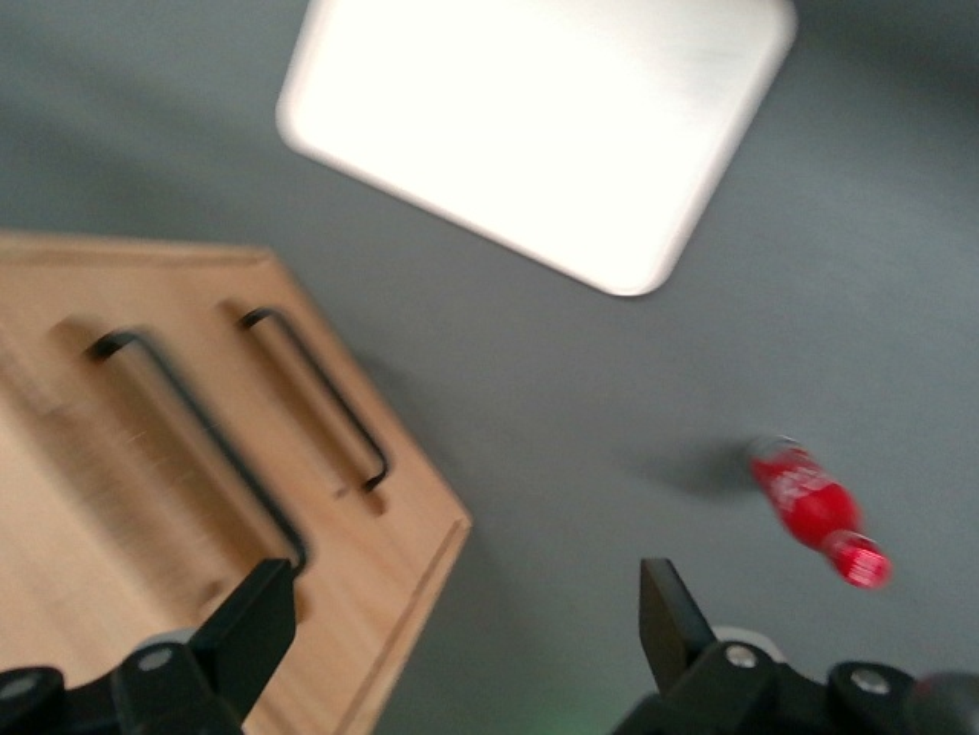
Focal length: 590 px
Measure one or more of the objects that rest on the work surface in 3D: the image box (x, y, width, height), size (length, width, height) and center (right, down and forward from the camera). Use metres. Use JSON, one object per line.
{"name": "red soda bottle", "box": [748, 436, 142, 152], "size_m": [0.047, 0.039, 0.188], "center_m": [0.245, 0.100, 0.451]}

